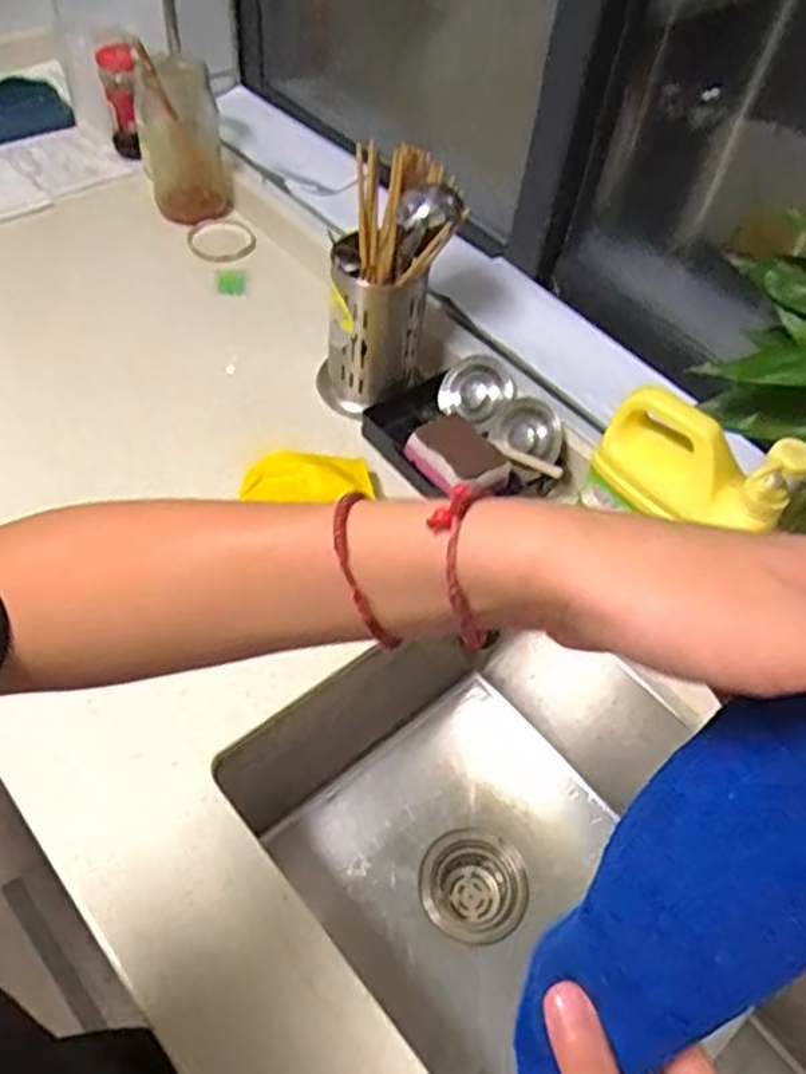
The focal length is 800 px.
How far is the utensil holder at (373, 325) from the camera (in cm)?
85.9
